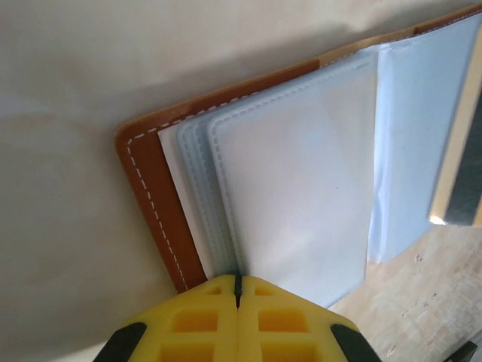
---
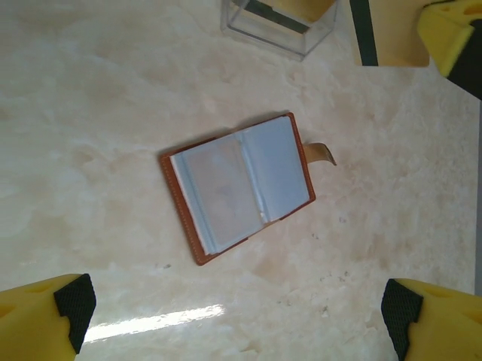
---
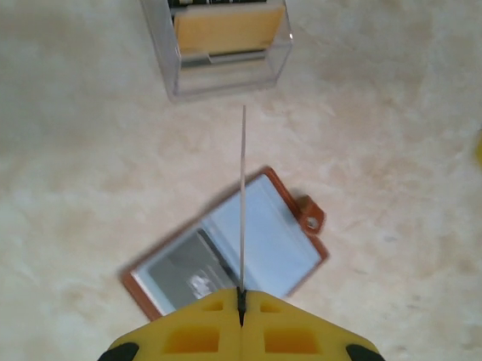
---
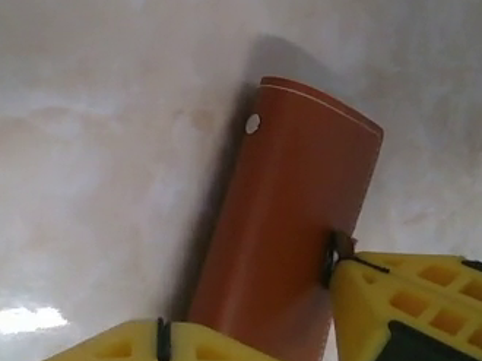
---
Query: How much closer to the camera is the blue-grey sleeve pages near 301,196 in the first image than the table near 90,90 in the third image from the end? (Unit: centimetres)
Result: 13.0 cm
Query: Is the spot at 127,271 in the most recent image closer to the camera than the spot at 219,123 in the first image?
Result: no
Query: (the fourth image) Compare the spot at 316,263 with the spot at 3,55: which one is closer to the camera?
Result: the spot at 3,55
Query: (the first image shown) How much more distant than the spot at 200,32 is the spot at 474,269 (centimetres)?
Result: 21.7 cm
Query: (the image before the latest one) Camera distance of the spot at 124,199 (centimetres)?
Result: 26.1 cm
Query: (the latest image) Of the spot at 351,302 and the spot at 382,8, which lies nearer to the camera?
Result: the spot at 351,302
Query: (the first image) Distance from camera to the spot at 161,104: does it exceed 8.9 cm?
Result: no
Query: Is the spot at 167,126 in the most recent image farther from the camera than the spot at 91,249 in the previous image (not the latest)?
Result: no
